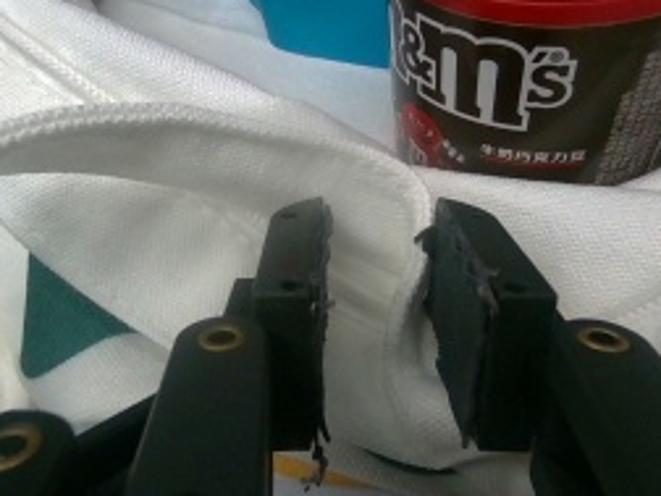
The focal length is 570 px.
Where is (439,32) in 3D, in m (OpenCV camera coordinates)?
(0.019, -0.038, 0.098)

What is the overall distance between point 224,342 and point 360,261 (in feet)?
0.116

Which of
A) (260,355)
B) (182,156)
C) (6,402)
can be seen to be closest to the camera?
(260,355)

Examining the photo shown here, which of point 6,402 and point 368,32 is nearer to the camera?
point 6,402

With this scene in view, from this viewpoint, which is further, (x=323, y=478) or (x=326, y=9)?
(x=326, y=9)

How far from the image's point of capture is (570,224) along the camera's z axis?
9.1 centimetres

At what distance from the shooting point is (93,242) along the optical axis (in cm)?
9.9

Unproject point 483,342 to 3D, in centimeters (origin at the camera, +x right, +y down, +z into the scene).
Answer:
(1.9, 1.2, 7.3)

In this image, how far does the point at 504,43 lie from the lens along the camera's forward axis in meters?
0.093

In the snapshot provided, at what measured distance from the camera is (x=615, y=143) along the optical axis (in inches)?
4.30

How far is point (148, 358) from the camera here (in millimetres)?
105

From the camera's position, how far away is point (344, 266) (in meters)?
0.100

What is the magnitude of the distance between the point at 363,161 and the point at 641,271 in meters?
0.046

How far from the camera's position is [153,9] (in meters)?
0.223

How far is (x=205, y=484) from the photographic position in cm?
5.0

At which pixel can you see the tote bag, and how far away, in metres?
[95, 198], 0.098 metres

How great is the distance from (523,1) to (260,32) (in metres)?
0.138

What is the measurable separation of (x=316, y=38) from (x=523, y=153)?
0.102 metres
